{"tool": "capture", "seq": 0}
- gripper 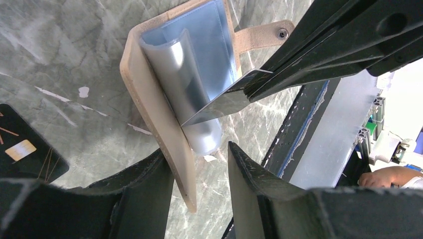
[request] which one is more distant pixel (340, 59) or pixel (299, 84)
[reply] pixel (299, 84)
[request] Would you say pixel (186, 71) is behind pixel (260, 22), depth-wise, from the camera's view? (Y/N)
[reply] N
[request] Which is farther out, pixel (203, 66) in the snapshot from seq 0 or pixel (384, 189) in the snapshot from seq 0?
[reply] pixel (203, 66) in the snapshot from seq 0
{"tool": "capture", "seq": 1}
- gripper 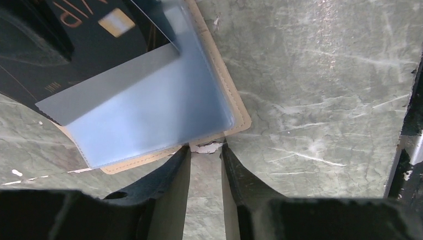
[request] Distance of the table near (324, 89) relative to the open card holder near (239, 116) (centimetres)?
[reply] 4.7cm
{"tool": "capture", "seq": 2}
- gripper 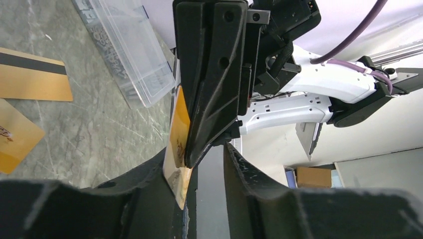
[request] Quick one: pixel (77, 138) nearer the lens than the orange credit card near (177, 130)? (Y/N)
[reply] N
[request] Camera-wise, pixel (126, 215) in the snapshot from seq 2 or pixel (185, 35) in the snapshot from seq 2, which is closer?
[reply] pixel (126, 215) in the snapshot from seq 2
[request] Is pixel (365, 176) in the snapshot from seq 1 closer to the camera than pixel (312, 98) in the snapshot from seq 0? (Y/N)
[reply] Y
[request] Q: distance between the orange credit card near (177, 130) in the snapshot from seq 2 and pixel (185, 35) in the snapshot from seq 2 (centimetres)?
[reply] 7.5cm
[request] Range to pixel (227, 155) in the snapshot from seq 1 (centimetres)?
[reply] 12.1cm
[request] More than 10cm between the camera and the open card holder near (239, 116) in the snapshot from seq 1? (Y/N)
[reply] Y
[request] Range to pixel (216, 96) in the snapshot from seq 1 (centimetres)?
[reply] 12.5cm
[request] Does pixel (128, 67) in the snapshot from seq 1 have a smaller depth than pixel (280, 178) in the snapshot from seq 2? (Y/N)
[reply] Y
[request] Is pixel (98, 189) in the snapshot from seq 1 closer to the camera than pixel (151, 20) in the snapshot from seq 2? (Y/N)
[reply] Y
